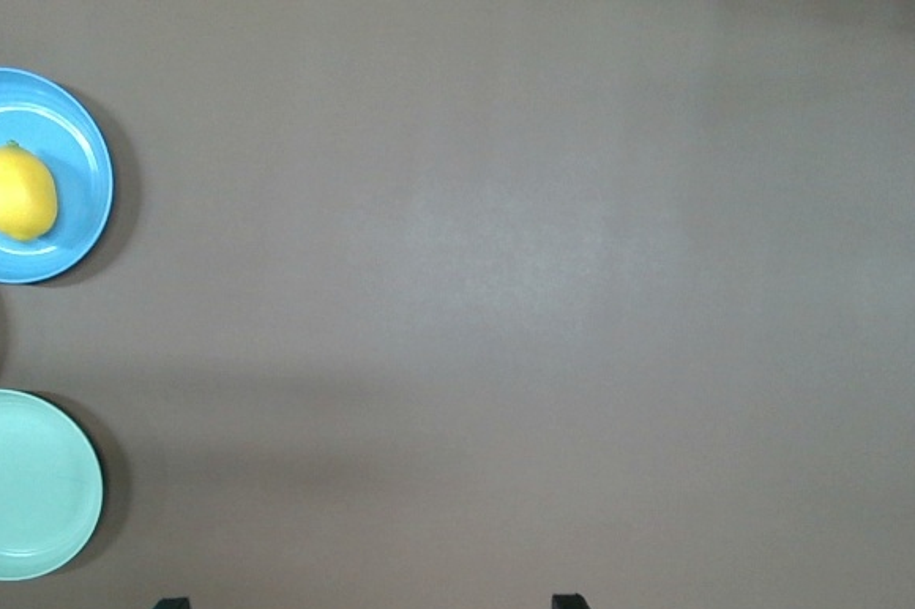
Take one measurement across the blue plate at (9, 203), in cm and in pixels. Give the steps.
Real size ≈ 20.0 cm
Opposite edges: (9, 68), (9, 283)
Apparent size = 283 - 68 = 215 px
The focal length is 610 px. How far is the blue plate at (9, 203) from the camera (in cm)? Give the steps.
Distance = focal length * real size / apparent size = 610 * 20.0 / 215 = 56.7 cm
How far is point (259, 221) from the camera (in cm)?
61.0
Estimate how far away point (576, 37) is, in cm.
59.3
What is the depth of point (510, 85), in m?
0.597
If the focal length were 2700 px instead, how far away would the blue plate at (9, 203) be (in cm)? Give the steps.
Distance = focal length * real size / apparent size = 2700 * 20.0 / 215 = 251.2 cm
